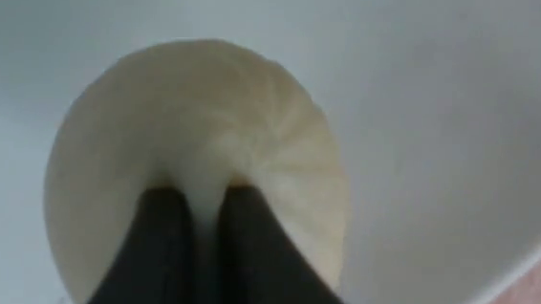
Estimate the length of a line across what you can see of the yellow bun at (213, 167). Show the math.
True size ≈ 4.3 cm
Edges: (45, 181), (339, 157)
Apparent size = sqrt((339 - 45)^2 + (181 - 157)^2) = 295 px
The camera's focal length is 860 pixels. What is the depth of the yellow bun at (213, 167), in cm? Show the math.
Depth = focal length * true size / apparent size = 860 * 4.3 / 295 = 12.5 cm
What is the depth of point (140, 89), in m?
0.123
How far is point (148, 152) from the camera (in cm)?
11.7
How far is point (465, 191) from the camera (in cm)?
17.2
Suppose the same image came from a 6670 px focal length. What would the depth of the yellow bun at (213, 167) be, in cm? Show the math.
Depth = focal length * true size / apparent size = 6670 * 4.3 / 295 = 97.2 cm
